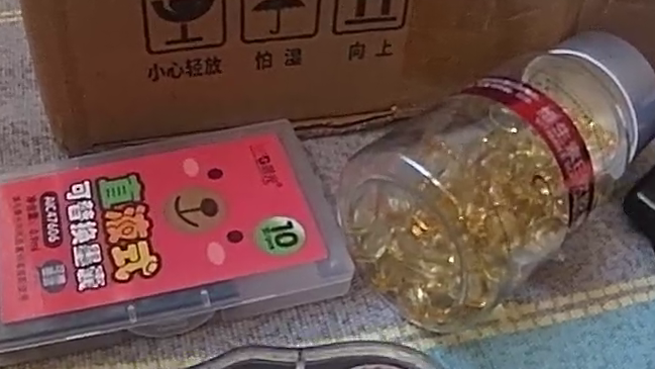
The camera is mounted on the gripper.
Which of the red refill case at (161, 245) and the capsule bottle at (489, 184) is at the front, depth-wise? the capsule bottle
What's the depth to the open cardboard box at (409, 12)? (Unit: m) 0.191 m
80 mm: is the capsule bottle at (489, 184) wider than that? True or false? false
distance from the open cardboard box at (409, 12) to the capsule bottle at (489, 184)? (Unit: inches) 2.4 in
